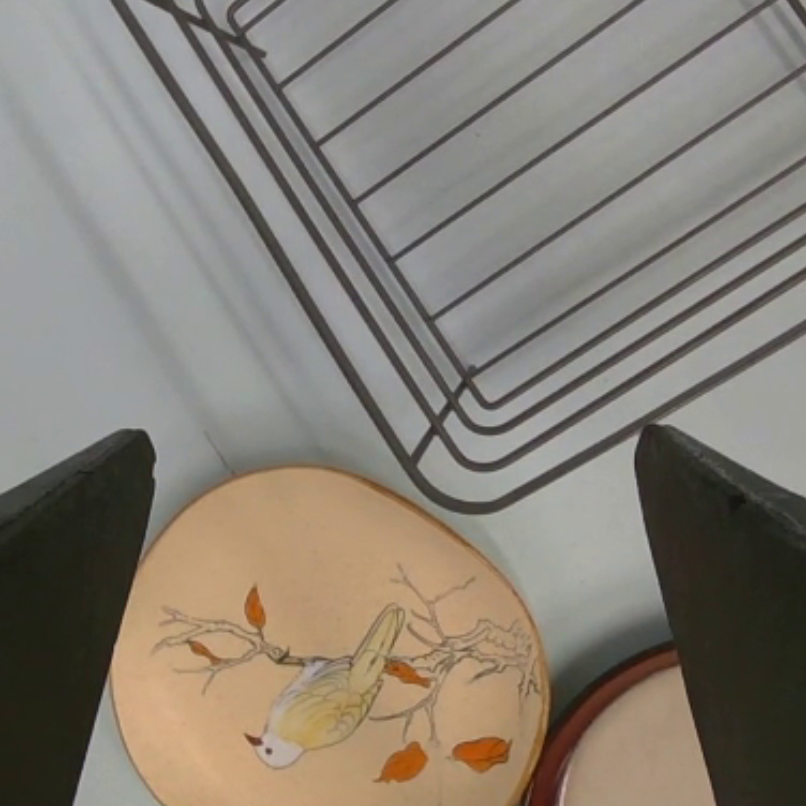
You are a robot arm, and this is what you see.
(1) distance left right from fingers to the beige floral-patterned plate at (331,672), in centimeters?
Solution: 3.1 centimeters left.
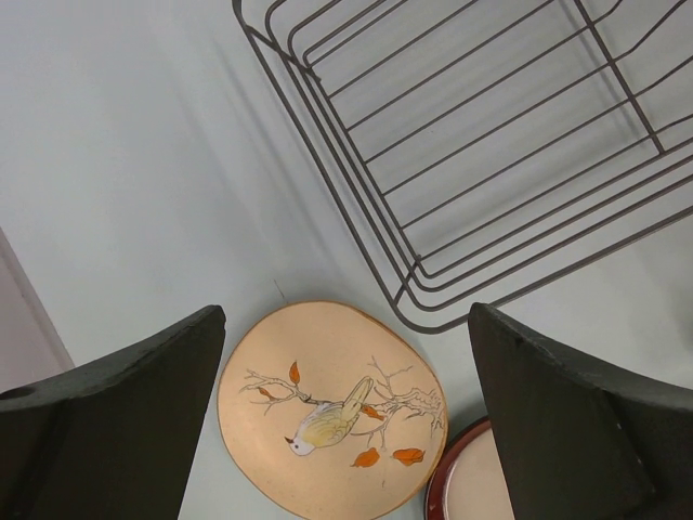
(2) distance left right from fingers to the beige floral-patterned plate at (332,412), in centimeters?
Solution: 1.4 centimeters left.
